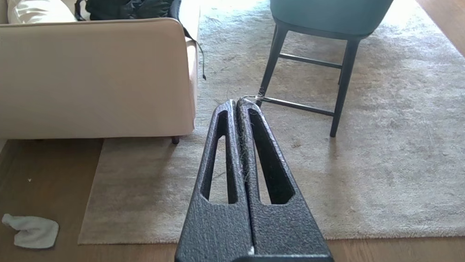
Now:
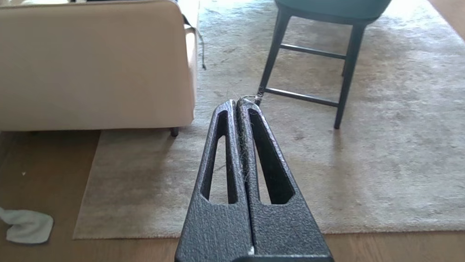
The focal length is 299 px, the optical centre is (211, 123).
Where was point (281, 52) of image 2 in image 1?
[279, 61]
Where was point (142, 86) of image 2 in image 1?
[144, 98]
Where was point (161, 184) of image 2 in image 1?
[163, 191]
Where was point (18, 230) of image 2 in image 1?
[25, 235]
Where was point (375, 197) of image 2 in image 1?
[369, 204]
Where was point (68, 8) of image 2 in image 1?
[74, 26]
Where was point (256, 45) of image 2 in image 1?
[255, 53]
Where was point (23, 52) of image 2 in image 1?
[32, 67]
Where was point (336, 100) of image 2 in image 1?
[332, 109]
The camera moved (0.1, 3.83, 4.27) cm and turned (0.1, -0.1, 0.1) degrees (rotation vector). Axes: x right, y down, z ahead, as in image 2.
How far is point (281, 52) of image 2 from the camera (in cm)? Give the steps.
In image 1: (279, 61)
Lens distortion: small
With the camera's turn undone = (279, 61) rotated by (-0.1, 0.1, -0.1) degrees = (279, 61)
Disparity in y = 61 - 52 = 9 px, too small to triangulate
Depth by eye ≈ 168.6 cm
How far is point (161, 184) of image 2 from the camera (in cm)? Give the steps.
In image 1: (163, 191)
Lens distortion: small
With the camera's turn undone = (163, 191) rotated by (-0.1, 0.1, -0.1) degrees = (164, 192)
Disparity in y = 192 - 184 = 8 px, too small to triangulate
Depth by eye ≈ 119.5 cm
